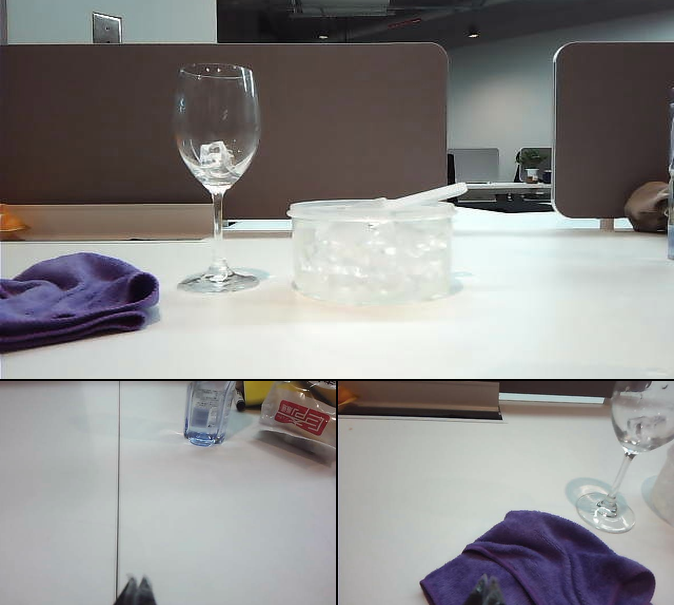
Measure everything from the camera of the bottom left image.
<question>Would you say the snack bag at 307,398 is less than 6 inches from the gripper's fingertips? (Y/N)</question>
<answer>N.</answer>
